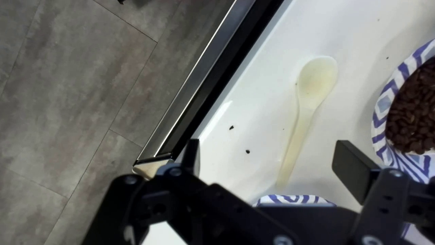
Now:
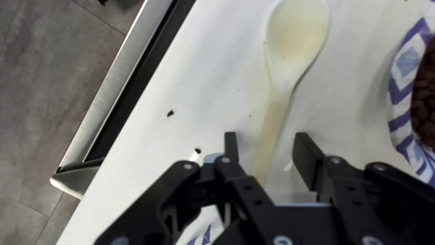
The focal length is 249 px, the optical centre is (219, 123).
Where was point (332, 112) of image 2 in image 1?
[337, 127]
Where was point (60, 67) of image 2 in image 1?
[78, 61]
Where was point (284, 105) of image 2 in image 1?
[307, 123]
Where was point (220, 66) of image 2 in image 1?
[266, 98]
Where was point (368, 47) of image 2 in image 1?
[362, 87]
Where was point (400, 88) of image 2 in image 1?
[379, 119]
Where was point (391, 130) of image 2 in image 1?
[374, 142]
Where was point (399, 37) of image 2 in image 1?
[382, 81]
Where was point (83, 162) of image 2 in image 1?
[155, 156]
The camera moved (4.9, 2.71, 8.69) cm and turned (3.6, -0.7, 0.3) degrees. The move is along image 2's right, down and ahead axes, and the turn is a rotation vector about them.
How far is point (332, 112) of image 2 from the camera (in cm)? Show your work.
Match in image 1: (337, 127)
Lens distortion: small
With the camera's turn undone = (337, 127) rotated by (-3.6, 0.7, -0.3) degrees = (341, 142)
Shift in y = 142 - 112 = 30 px
Pixels from centre = 142 - 123 = 19 px
Depth = (focal length * move down - pixels from centre * move ahead) / shift = (249 * 2.71 - 19 * 8.69) / 30 = (674.79 - 165.11) / 30 = 509.68 / 30 = 17.0 cm
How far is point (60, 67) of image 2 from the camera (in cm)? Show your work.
Match in image 1: (78, 61)
Lens distortion: small
With the camera's turn undone = (78, 61) rotated by (-3.6, 0.7, -0.3) degrees = (84, 78)
Shift in x = 84 - 60 = 24 px
Pixels from centre = 84 - 219 = -135 px
Depth = (focal length * move right - pixels from centre * move ahead) / shift = (249 * 4.9 - (-135) * 8.69) / 24 = (1220.1 - (-1173.15)) / 24 = 2393.25 / 24 = 99.7 cm
